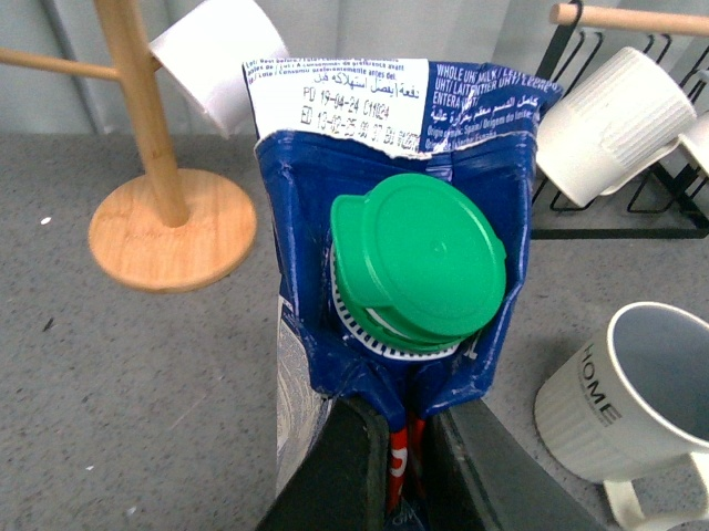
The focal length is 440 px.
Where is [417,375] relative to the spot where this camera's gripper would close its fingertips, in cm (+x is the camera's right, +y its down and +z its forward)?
(0.1, 0.0, -2.1)

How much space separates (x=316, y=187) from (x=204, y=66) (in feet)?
0.719

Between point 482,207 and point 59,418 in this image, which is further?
point 59,418

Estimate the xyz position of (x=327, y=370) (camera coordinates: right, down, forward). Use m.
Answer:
(-0.005, 0.017, 0.076)

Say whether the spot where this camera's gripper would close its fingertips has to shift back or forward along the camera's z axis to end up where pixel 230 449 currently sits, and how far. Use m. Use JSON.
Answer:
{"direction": "forward", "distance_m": 0.162}

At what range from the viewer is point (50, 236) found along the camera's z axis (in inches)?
13.59

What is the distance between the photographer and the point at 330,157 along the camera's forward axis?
0.082 meters

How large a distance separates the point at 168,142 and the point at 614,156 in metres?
0.321

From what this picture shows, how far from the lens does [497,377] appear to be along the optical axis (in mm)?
319

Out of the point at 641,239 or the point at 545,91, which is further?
the point at 641,239

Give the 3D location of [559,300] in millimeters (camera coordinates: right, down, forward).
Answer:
(176, 24, 376)

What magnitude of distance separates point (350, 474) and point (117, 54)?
0.880 feet

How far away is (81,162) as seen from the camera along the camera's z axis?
0.402 m

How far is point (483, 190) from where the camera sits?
3.41 inches

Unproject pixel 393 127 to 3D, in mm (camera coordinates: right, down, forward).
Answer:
(8, -29, 87)

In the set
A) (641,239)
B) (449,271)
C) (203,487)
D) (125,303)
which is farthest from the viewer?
(641,239)

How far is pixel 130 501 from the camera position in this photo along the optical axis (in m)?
0.241

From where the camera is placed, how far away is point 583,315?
0.369m

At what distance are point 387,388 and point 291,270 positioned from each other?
26 millimetres

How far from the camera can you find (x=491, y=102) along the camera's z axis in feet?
0.294

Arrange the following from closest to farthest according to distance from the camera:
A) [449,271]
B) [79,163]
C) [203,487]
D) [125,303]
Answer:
1. [449,271]
2. [203,487]
3. [125,303]
4. [79,163]

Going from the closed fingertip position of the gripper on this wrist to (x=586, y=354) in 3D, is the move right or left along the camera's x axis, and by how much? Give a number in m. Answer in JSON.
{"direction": "right", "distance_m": 0.123}

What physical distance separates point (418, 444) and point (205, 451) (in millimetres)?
217

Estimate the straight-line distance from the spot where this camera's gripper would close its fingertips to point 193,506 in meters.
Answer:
0.205

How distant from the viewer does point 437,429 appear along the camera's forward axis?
7.4cm
